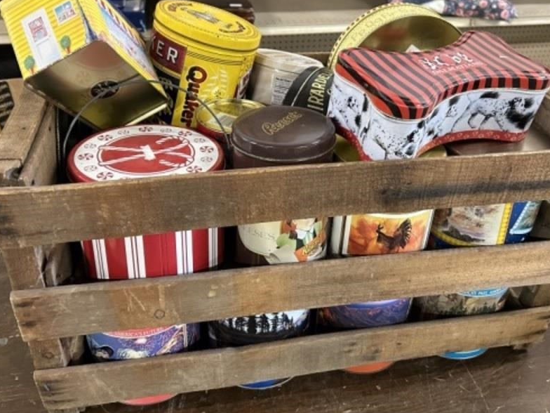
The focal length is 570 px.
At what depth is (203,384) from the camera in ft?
3.29

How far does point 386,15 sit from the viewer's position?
3.45 ft

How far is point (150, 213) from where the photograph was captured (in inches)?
31.5

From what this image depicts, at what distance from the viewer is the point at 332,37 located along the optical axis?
215 centimetres

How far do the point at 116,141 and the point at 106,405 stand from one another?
472mm

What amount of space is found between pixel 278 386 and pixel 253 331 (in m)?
0.15

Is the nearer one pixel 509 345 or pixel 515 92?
pixel 515 92

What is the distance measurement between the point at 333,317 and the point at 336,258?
0.52 ft

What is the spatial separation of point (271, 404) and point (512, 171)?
58cm

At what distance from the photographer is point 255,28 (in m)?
1.03

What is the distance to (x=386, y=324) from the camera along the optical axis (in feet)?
3.40

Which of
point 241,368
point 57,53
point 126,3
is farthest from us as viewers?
point 126,3

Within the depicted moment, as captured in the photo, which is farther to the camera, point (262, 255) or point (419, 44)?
point (419, 44)

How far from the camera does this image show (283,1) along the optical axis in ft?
6.40

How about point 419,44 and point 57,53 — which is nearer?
point 57,53

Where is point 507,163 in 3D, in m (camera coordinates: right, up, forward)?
(0.36, 0.07, 0.86)

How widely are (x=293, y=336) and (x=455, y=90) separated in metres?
0.50

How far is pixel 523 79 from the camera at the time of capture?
2.91 feet

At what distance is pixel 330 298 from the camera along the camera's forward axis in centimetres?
94

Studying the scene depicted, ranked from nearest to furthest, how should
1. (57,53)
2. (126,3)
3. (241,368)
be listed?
(57,53) → (241,368) → (126,3)

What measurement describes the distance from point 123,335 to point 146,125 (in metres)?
0.35

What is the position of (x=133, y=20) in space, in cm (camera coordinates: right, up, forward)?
(-39, 52, 160)

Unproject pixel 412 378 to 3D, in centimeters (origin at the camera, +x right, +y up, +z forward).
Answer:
(26, -33, 109)
